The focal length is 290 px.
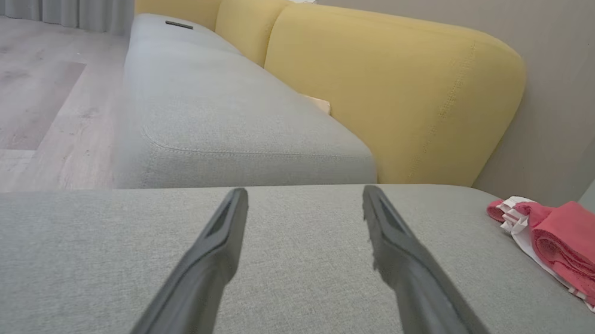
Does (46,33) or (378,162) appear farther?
(46,33)

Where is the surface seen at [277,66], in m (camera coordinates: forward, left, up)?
(1.414, 0.095, 0.487)

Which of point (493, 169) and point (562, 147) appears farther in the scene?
point (493, 169)

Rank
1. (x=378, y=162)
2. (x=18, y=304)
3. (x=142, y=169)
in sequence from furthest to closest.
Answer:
1. (x=378, y=162)
2. (x=142, y=169)
3. (x=18, y=304)

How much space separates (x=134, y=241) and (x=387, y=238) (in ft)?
0.747

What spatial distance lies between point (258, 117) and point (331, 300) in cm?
48.5

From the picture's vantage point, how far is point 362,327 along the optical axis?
0.689 ft

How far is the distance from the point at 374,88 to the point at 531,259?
0.582 metres

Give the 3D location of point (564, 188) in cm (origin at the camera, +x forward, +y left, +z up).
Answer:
(69.4, -66.6, -5.4)

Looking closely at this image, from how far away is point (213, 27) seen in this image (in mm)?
2507

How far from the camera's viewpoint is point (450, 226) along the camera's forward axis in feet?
1.287

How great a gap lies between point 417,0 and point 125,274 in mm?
1274

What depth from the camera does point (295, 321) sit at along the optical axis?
0.663 feet

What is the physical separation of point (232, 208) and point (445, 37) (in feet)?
2.510

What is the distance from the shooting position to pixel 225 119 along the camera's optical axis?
59.5cm

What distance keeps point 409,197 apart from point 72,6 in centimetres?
362.5

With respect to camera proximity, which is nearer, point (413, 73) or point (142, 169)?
point (142, 169)

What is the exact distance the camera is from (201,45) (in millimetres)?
1329

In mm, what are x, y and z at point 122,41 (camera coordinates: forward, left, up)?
(2763, 1655, 1193)

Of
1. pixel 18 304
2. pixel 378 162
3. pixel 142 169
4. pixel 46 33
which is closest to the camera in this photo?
pixel 18 304

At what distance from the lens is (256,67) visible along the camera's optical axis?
1256mm

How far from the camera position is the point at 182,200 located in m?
0.311

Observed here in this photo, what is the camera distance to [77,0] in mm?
2753
